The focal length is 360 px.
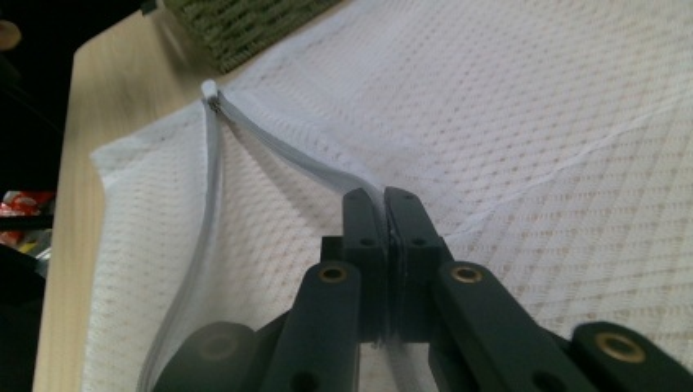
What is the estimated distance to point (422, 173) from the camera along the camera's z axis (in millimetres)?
157

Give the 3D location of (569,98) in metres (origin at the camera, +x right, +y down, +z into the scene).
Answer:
(0.098, -0.043, 0.154)

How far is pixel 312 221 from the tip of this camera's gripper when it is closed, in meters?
0.054

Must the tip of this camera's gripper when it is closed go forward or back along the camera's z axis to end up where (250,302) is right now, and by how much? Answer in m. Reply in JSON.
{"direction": "forward", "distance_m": 0.032}

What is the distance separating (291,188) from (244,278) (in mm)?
49

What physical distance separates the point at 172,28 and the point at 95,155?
19.3 centimetres

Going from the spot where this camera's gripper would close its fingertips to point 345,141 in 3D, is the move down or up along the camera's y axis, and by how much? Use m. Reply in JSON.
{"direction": "up", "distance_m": 0.037}

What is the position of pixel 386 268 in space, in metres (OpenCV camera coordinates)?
(0.010, 0.017, 0.084)

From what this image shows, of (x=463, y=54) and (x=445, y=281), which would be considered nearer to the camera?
(x=445, y=281)

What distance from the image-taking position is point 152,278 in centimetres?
17.1

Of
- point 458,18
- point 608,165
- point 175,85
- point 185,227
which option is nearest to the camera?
point 608,165

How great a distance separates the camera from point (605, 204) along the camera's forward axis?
0.405 ft

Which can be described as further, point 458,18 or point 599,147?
point 458,18

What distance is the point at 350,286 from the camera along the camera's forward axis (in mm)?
67

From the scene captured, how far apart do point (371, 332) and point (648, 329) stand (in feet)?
0.268

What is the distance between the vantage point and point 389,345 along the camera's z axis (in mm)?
91

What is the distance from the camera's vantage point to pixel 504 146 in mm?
151

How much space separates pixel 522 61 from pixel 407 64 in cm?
6.0

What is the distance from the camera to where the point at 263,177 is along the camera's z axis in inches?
7.42

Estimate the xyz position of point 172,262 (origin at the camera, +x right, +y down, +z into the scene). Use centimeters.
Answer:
(-8.5, 3.2, 17.4)

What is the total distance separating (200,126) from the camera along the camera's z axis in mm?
234

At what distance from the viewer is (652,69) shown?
147mm

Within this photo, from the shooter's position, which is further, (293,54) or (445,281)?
(293,54)

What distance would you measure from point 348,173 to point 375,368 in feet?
0.284

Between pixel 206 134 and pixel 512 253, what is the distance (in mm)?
185

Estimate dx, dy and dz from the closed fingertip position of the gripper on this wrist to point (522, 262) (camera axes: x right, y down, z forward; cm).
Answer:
(5.2, 1.4, 0.9)

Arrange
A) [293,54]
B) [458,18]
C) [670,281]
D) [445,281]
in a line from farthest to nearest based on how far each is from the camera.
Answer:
[293,54], [458,18], [670,281], [445,281]
